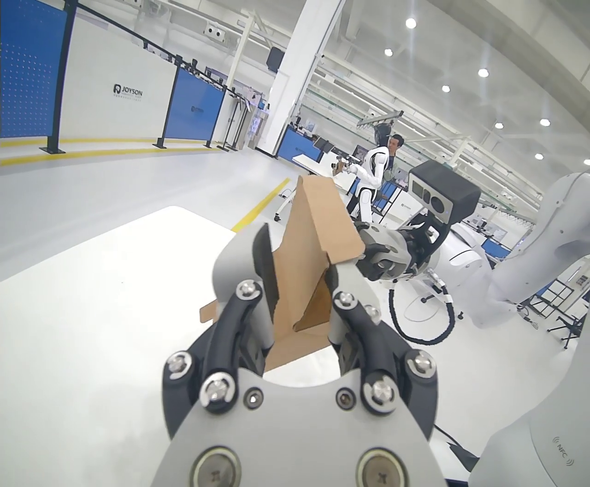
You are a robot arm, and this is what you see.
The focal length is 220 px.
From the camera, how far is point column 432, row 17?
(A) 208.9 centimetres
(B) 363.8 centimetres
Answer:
B
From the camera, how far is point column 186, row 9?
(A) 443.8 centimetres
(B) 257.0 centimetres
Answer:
A
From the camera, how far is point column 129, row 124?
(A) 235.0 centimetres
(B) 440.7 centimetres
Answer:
A
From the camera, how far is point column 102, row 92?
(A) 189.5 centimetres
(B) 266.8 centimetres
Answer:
A
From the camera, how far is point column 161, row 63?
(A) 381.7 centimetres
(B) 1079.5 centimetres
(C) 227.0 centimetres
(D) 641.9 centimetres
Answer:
C
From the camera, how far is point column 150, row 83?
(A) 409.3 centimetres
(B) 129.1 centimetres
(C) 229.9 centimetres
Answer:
C
